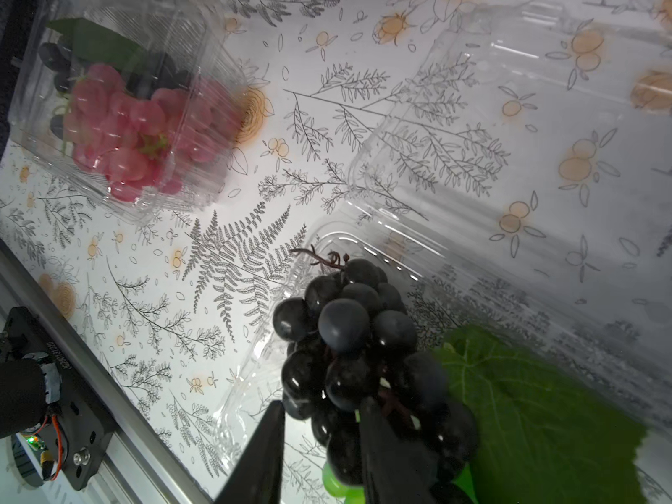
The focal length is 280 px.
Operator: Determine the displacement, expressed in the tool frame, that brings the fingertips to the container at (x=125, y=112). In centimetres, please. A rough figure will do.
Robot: 12 cm to the left, 8 cm up, 12 cm forward.
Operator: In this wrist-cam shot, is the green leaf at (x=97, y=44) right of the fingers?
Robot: Nope.
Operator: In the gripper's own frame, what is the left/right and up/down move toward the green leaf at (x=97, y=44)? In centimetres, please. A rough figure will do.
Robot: 16 cm to the left, 12 cm up.
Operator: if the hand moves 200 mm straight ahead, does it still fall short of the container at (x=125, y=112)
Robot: Nope.
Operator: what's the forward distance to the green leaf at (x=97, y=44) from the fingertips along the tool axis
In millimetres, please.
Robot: 175 mm.
